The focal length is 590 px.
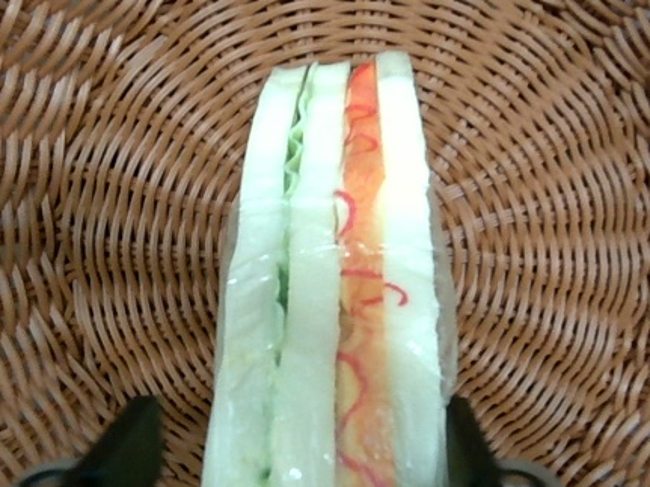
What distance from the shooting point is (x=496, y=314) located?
215 mm

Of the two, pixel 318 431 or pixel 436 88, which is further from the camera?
pixel 436 88

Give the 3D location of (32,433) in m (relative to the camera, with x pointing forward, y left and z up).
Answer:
(0.204, 0.100, -0.065)

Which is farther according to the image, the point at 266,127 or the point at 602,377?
the point at 602,377

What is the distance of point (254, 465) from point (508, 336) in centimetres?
12.6

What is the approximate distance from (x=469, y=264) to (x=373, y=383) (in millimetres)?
99

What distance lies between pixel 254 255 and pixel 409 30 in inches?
4.20

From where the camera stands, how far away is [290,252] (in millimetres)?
142

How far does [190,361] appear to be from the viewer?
0.732 ft

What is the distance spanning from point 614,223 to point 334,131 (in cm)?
11.4

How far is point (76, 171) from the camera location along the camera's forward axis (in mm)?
213

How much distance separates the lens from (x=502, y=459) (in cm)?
22.2

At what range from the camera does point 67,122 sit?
0.209 m

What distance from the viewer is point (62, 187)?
21.5 centimetres

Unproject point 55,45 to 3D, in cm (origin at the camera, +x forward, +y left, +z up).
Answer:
(19.1, 8.7, 6.4)

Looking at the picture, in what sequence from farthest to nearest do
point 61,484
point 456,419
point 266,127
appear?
point 266,127
point 456,419
point 61,484

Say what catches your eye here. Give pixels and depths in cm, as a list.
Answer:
- basket (42,162): 20.7 cm

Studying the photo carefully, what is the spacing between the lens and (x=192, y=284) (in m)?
0.219
